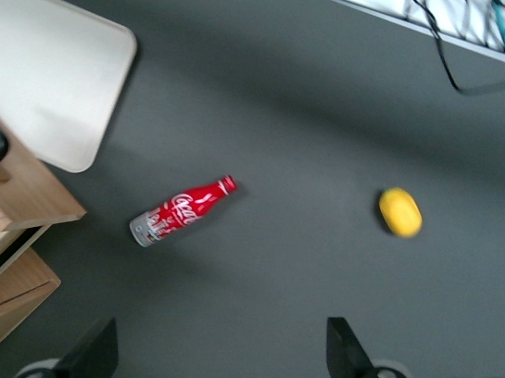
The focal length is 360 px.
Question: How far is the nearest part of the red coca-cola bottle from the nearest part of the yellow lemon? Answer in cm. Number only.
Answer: 25

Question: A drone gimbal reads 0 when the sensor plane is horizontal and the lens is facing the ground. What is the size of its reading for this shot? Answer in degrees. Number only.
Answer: 2

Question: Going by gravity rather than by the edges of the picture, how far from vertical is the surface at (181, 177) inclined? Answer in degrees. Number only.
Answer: 90

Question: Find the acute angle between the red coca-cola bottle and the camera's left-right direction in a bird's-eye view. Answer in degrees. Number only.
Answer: 28

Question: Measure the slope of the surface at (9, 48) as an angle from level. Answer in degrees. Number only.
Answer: 0

